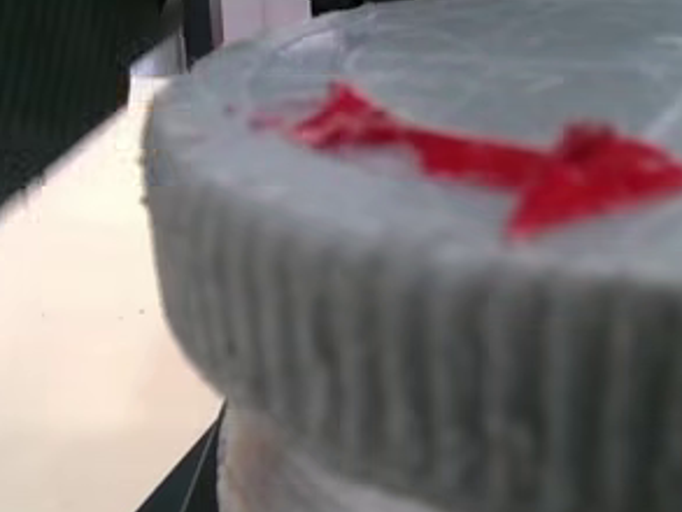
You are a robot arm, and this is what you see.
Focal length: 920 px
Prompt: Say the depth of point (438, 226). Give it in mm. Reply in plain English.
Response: About 52 mm.

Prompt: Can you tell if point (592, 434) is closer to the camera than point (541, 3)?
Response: Yes

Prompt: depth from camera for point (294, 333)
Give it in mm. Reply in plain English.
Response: 56 mm or so.

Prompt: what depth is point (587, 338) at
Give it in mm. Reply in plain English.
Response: Roughly 47 mm from the viewpoint.

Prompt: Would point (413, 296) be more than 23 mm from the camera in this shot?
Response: Yes

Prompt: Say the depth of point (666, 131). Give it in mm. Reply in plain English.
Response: 59 mm or so.

